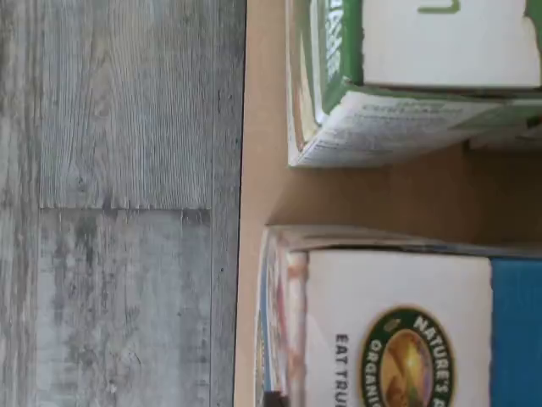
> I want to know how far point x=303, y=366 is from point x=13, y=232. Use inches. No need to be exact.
14 inches.
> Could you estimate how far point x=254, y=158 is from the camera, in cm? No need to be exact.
32 centimetres.
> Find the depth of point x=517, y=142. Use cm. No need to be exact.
28 centimetres.
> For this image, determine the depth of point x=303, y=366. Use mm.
114 millimetres.
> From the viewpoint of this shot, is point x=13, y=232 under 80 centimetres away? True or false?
True.
